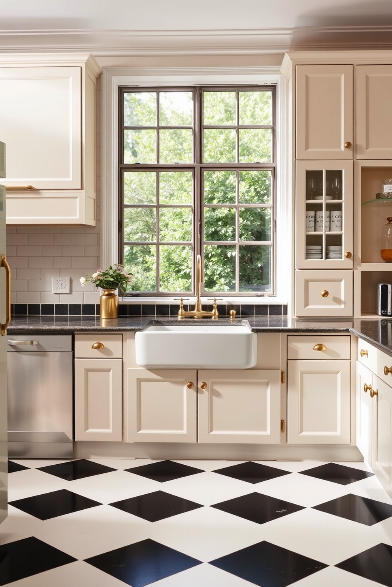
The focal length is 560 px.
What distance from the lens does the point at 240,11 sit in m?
3.47

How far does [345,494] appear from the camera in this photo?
282 cm

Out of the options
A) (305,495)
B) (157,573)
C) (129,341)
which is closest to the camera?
(157,573)

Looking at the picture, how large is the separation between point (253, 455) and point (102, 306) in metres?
1.35

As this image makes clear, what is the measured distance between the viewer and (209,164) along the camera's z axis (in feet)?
13.1

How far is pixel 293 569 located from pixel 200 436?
1245 millimetres

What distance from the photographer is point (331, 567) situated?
6.97 feet

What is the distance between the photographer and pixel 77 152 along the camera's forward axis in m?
3.55

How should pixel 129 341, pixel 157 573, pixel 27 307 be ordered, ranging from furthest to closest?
1. pixel 27 307
2. pixel 129 341
3. pixel 157 573

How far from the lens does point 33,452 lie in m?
3.36

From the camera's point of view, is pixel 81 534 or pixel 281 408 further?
pixel 281 408

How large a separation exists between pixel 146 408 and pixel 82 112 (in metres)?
1.90

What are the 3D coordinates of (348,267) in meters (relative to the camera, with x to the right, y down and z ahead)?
(0.97, -0.16, 3.55)

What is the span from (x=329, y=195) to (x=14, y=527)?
2.58 m

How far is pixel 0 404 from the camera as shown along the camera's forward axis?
2359mm

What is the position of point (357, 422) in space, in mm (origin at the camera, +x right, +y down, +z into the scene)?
(925, 739, 3207)

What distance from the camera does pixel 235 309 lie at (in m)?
3.86

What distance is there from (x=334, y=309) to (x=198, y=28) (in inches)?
80.8

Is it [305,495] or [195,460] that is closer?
[305,495]

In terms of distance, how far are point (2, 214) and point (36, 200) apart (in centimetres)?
120

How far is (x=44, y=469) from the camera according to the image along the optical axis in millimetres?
3197

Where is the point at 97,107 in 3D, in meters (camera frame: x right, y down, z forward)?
(-0.69, -1.30, 3.89)

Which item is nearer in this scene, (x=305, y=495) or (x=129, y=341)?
(x=305, y=495)
